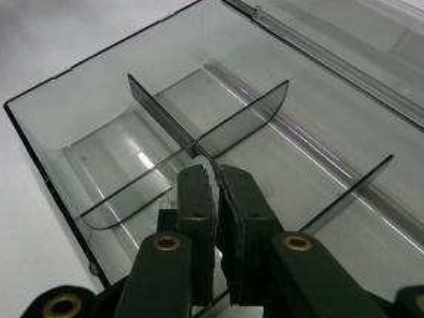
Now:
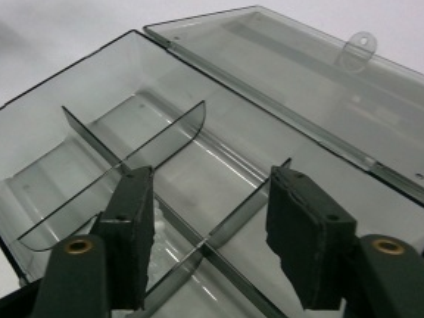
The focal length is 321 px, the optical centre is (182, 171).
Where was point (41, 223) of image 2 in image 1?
[105, 201]
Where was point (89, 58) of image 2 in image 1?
[163, 22]
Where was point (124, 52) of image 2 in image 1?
[199, 18]
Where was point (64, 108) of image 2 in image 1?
[129, 76]
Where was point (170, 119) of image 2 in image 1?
[242, 99]
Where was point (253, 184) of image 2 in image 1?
[339, 181]
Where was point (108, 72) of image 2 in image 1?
[179, 40]
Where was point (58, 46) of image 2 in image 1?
[118, 9]
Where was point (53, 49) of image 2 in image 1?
[113, 12]
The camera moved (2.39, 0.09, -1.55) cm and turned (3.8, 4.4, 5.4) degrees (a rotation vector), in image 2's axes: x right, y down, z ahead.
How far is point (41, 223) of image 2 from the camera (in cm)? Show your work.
In image 1: (105, 201)
Lens distortion: small
Corrected for the turn = (105, 201) rotated by (-3.8, -4.4, -5.4) degrees = (82, 232)
Shift in x = 82 - 41 = 41 px
Pixels from centre = 82 - 182 = -100 px
Depth = (focal length * move right - pixels from centre * move ahead) / shift = (321 * 2.39 - (-100) * (-1.55)) / 41 = (767.19 - 155) / 41 = 612.19 / 41 = 14.9 cm
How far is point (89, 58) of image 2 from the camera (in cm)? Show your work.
In image 1: (163, 22)
Lens distortion: small
Corrected for the turn = (163, 22) rotated by (-3.8, -4.4, -5.4) degrees = (126, 49)
Shift in x = 126 - 89 = 37 px
Pixels from centre = 126 - 182 = -56 px
Depth = (focal length * move right - pixels from centre * move ahead) / shift = (321 * 2.39 - (-56) * (-1.55)) / 37 = (767.19 - 86.8) / 37 = 680.39 / 37 = 18.4 cm
